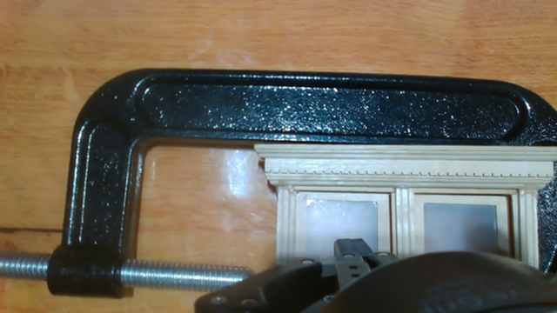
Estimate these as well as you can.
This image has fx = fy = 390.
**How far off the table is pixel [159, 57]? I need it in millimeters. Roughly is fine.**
approximately 0 mm

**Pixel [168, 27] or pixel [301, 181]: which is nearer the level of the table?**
pixel [168, 27]

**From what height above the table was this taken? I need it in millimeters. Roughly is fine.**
approximately 244 mm

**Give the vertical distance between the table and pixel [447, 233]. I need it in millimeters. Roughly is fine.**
approximately 20 mm

